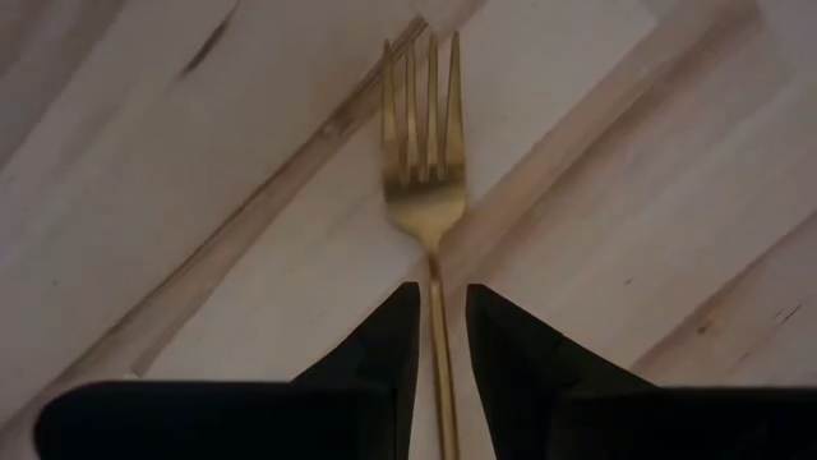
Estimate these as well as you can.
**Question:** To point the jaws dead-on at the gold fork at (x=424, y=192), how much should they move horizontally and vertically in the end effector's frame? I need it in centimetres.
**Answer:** The gripper should go 0.6cm left and 2.3cm up.

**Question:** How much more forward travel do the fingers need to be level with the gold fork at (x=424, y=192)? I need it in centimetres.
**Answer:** 3.1cm more.

